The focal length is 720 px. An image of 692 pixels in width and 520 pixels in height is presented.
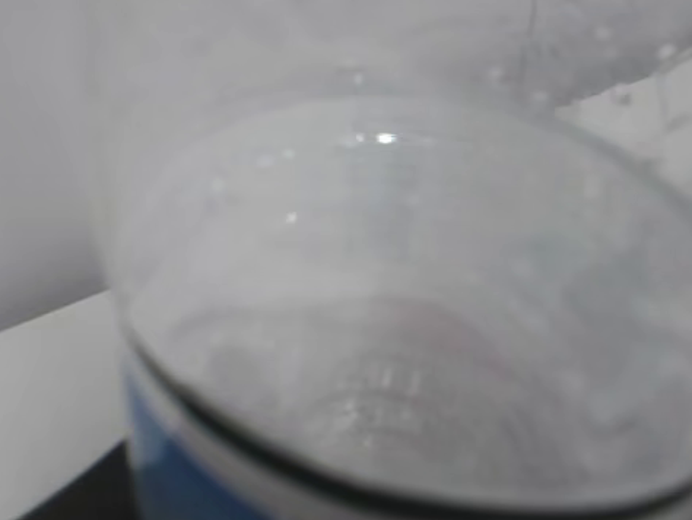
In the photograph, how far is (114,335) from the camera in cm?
26.9

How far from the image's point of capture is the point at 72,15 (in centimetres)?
24.9

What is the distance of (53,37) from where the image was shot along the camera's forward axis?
248mm

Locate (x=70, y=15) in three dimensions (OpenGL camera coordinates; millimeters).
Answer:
(-95, 85, -249)

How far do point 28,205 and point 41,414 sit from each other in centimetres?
7.8

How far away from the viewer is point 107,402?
24.3cm

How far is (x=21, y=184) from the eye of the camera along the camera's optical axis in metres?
0.265

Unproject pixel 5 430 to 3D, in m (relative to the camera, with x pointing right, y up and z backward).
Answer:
(-0.107, -0.053, -0.235)

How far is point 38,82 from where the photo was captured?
25.2cm

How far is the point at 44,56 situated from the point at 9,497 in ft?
0.467

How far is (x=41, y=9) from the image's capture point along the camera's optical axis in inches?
9.52

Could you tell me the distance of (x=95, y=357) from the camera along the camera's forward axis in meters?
0.261

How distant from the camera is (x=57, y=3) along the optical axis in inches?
9.61

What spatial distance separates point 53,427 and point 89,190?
0.305 feet

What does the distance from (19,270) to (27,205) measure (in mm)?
26

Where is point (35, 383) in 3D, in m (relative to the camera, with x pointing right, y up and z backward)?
(-0.105, -0.041, -0.251)
